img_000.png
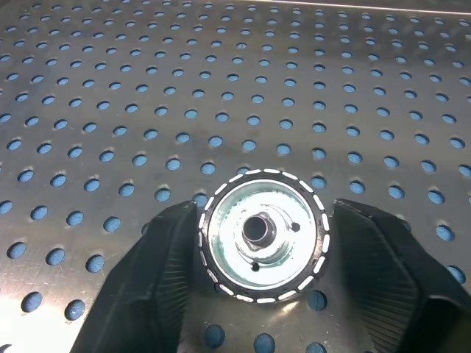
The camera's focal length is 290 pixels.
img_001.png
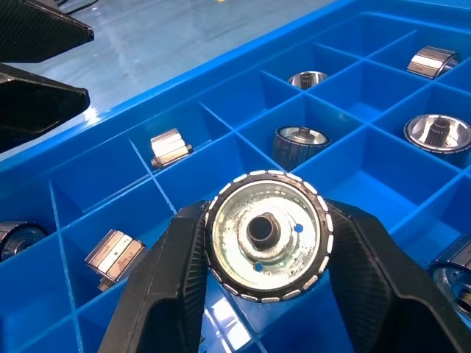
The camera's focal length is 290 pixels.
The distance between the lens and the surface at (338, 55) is 21.2 cm.
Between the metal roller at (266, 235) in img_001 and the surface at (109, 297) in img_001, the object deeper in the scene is the surface at (109, 297) in img_001.
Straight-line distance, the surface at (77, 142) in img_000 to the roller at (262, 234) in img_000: 10.1 cm.
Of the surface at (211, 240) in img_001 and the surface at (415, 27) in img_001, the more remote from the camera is the surface at (415, 27) in img_001.
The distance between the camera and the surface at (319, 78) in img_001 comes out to 21.9 cm.
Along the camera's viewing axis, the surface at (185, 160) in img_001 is 16.7 cm out.
